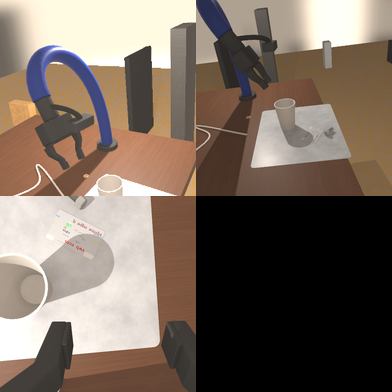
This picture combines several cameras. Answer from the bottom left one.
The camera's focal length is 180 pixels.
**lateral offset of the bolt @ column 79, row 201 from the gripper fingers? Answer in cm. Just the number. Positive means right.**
-4.0

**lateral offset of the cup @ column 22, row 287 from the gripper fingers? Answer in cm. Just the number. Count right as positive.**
-13.5

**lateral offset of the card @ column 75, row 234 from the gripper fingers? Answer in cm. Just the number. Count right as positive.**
-4.9

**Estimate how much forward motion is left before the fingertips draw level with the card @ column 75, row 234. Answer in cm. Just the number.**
24.4

